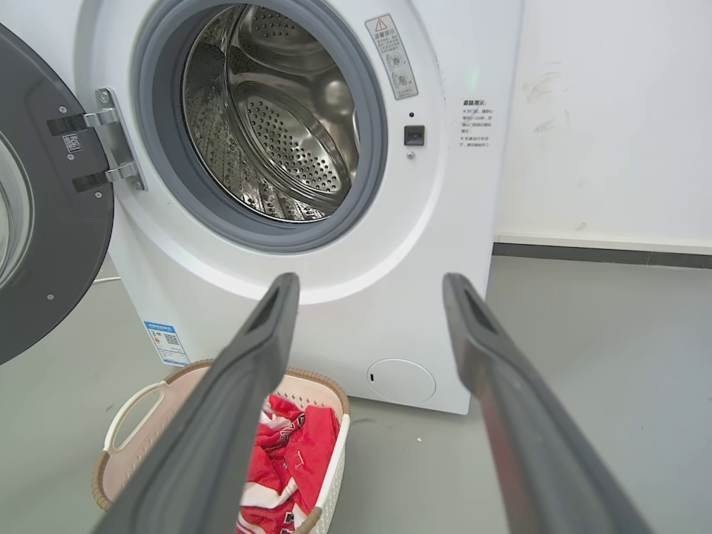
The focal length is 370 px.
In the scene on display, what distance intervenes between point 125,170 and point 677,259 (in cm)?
127.0

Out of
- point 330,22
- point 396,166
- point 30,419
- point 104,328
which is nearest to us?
point 330,22

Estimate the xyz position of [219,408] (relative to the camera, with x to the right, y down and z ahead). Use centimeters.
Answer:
(-2.6, 2.7, 7.1)

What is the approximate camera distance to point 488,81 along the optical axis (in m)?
0.343

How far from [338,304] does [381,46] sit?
1.095 ft

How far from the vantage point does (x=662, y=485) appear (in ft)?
1.678

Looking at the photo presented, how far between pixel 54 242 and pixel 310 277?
1.097 feet

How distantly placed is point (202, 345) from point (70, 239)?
0.935ft

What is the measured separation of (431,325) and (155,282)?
1.517 feet

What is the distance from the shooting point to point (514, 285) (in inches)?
37.51

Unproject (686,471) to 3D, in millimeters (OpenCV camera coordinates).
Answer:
(498, 309, 523)

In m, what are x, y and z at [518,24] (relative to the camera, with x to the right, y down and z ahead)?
(0.142, -0.214, 0.312)

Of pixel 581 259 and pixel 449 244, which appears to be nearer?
pixel 449 244

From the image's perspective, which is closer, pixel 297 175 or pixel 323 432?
pixel 323 432

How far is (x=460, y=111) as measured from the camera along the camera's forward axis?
36.3 centimetres

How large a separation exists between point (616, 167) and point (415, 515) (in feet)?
2.916

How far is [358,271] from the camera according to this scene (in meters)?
0.521

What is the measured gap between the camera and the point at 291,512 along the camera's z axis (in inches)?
18.97

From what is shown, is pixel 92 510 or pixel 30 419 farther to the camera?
pixel 30 419

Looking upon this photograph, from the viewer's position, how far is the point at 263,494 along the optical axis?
0.488m

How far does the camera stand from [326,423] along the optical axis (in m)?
0.536

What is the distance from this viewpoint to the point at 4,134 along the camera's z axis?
406 mm

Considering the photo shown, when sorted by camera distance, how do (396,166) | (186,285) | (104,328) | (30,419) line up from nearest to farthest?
(396,166), (186,285), (30,419), (104,328)
